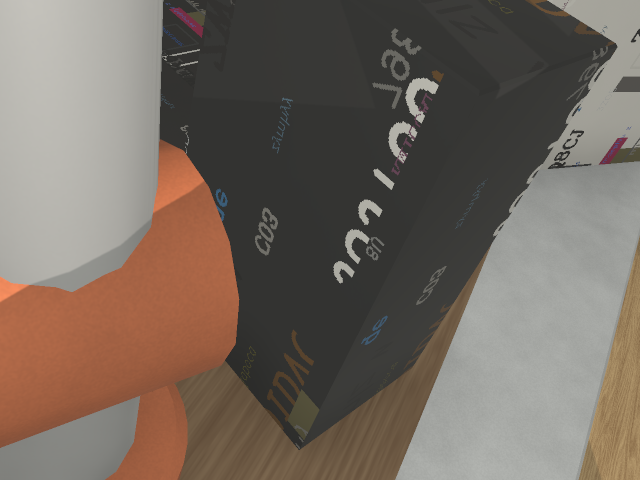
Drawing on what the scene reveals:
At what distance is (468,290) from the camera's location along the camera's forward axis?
0.329 meters

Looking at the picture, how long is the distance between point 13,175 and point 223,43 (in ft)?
0.334

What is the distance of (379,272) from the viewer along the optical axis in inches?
6.96

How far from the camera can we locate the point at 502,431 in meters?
0.276

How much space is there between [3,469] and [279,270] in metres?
0.095

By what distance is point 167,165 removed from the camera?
0.471ft

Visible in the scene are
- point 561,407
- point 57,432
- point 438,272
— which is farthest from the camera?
point 561,407

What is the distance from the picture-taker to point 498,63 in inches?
5.82

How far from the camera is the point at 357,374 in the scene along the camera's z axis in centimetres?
22.5

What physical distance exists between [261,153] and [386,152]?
50mm

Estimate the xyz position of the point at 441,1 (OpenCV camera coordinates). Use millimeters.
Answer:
(31, -60, 165)

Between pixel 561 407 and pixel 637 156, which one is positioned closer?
pixel 561 407

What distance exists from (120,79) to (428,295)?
0.140m

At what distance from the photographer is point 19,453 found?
0.156 meters

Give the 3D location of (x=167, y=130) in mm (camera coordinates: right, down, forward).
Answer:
(-79, -57, 338)

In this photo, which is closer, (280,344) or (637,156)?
(280,344)

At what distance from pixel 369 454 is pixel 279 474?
37 mm

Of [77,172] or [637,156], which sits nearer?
[77,172]

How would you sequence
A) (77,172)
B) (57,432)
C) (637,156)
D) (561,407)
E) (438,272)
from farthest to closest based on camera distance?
(637,156)
(561,407)
(438,272)
(57,432)
(77,172)

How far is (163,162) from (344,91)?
49 millimetres

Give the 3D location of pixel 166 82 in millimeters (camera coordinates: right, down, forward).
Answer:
(-86, -89, 368)

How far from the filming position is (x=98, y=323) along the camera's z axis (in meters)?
0.125

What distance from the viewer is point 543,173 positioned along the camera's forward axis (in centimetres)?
43.0
